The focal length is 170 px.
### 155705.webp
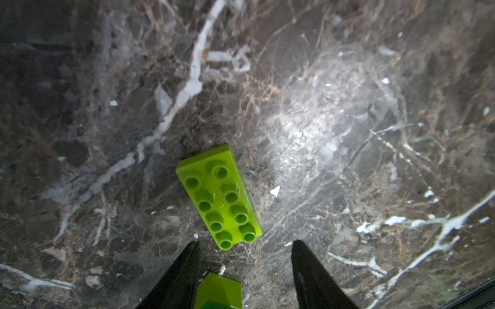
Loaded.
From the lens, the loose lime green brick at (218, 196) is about 10 cm away.
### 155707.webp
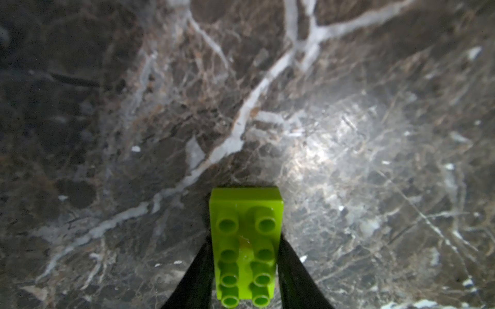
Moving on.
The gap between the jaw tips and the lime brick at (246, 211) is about 3 cm.
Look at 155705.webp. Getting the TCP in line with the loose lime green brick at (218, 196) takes 1 cm left and 2 cm up.
